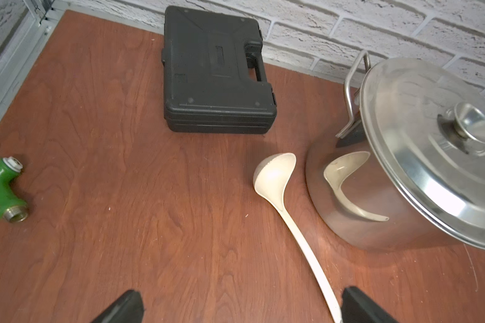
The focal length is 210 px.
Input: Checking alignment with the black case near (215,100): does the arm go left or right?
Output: Left
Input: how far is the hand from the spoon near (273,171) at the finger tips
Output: Roughly 248 millimeters
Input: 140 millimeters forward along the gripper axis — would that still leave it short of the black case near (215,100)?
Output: Yes
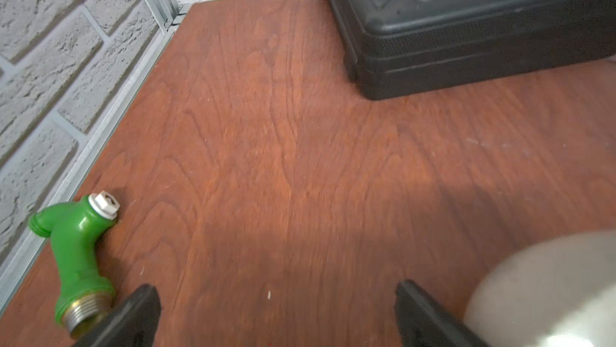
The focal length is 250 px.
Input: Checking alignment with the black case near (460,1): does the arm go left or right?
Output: Right
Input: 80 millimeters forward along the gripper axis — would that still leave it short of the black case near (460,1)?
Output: Yes
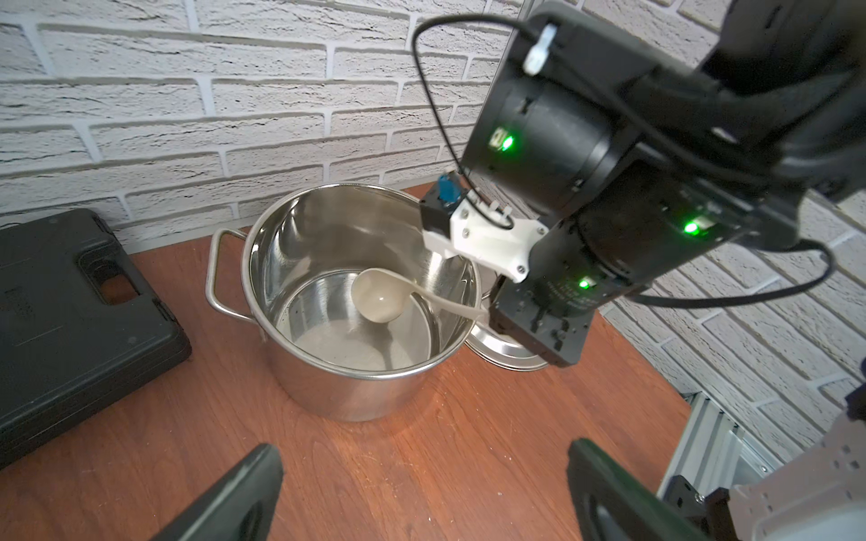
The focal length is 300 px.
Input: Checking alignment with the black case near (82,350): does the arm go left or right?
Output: Left
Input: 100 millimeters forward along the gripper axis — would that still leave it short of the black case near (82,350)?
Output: Yes
